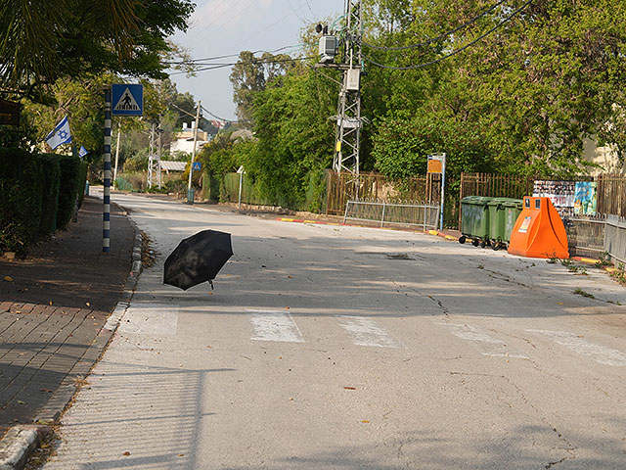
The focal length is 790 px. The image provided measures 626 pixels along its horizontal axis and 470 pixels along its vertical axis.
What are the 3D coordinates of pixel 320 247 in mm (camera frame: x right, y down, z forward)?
(196, 326, 21047)

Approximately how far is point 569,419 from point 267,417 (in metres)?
2.35

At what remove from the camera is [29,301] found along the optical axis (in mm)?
9938

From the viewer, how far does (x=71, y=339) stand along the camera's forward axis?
8.16 meters

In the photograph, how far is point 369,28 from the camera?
184ft

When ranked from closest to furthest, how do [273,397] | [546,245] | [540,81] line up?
1. [273,397]
2. [546,245]
3. [540,81]

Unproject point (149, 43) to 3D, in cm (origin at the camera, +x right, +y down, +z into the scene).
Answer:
(-294, -343, 1413)

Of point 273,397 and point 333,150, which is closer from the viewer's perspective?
point 273,397

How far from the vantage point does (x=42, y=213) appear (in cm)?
1580

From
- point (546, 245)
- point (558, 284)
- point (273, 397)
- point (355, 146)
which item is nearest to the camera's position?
point (273, 397)

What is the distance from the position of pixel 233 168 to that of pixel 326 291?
180 ft

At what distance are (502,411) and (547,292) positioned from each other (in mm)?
8669

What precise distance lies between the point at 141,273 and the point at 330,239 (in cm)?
1086

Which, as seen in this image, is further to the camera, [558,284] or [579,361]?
[558,284]

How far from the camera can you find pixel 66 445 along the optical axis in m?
5.06

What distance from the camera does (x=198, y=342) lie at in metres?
8.51

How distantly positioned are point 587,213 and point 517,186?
22.6 feet

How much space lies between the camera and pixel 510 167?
36906 millimetres

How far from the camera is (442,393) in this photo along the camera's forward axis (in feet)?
22.2

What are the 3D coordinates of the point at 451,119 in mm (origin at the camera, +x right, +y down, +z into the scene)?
(7264, -6032, 41375)

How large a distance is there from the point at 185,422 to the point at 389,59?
152 feet

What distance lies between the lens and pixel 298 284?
44.9 feet

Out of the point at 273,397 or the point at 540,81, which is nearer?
the point at 273,397
